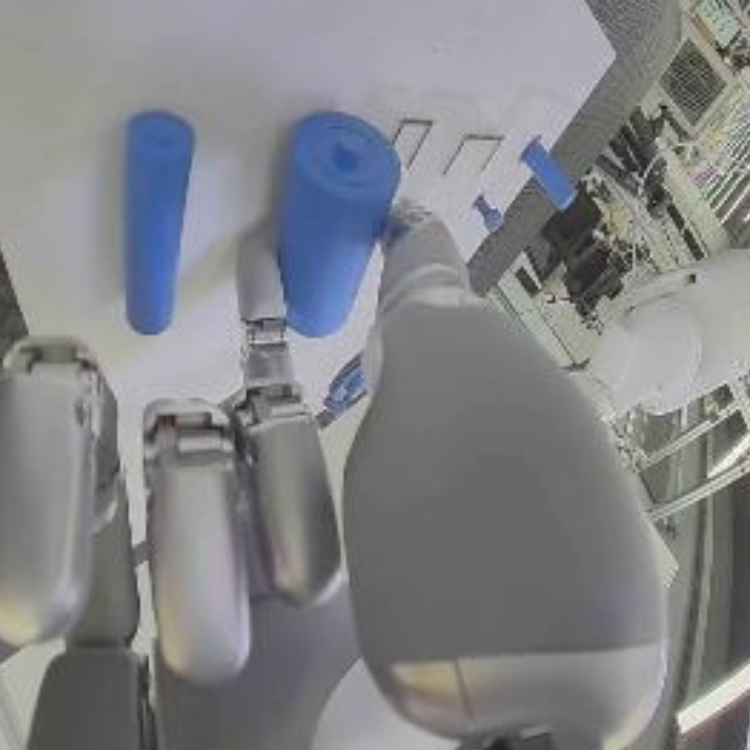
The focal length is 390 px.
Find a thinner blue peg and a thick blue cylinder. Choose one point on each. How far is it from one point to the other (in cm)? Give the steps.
Thinner blue peg: at (156, 218), depth ≈ 7.6 cm
Thick blue cylinder: at (330, 218), depth ≈ 10.3 cm
Difference in the image plane ≈ 3.7 cm
Depth difference = 10.3 - 7.6 = 2.7 cm
Total distance = √(difference in the image plane² + depth difference²) = √(3.7² + 2.7²) = 4.6 cm
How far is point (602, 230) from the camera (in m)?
1.593
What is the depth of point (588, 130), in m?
0.365
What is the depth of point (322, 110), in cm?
10.8
